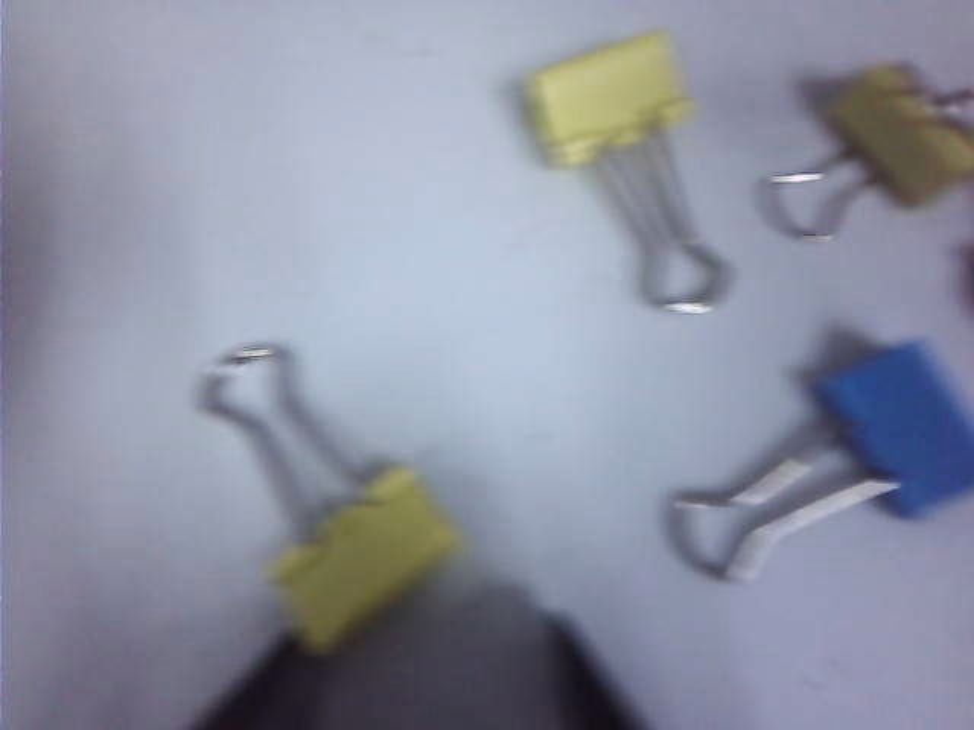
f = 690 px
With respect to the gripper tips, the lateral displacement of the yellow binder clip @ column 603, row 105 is 25 millimetres right.
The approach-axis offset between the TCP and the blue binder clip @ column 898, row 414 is 24 millimetres.
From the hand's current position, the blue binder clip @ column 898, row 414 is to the right.
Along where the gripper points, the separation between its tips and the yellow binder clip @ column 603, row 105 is 54 millimetres.
